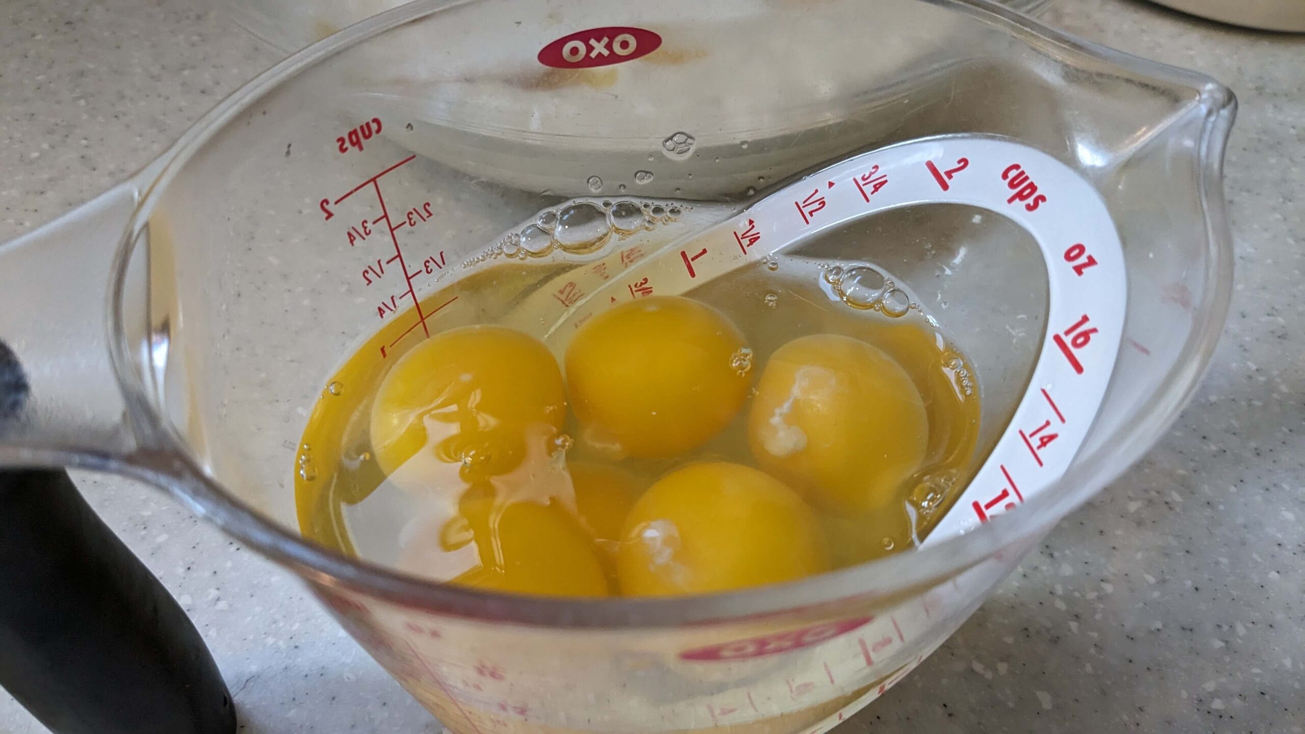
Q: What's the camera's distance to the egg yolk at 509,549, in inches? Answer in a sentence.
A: The egg yolk at 509,549 has a depth from the camera of 8.9 inches.
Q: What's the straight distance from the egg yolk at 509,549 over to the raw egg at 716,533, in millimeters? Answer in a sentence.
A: The straight-line distance between the egg yolk at 509,549 and the raw egg at 716,533 is 41 millimeters.
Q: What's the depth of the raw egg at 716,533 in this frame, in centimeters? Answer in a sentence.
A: The raw egg at 716,533 sits 21.9 centimeters from the camera.
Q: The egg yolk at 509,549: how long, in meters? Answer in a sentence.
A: The actual length of the egg yolk at 509,549 is close to 0.036 meters.
